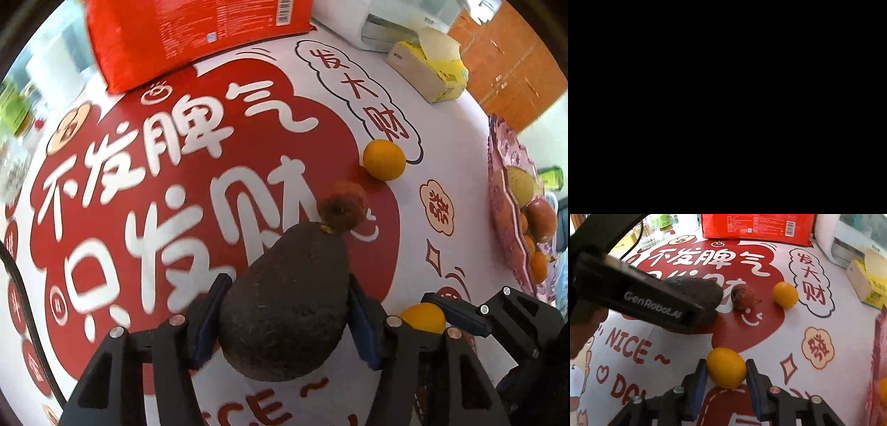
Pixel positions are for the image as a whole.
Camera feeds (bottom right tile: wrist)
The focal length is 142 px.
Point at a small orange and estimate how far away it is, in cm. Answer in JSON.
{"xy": [725, 371], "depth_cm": 10.2}
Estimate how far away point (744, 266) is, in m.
0.236
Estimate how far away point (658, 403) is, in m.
0.067
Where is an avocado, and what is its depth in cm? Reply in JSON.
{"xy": [697, 286], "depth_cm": 14.3}
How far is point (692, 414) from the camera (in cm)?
6.1
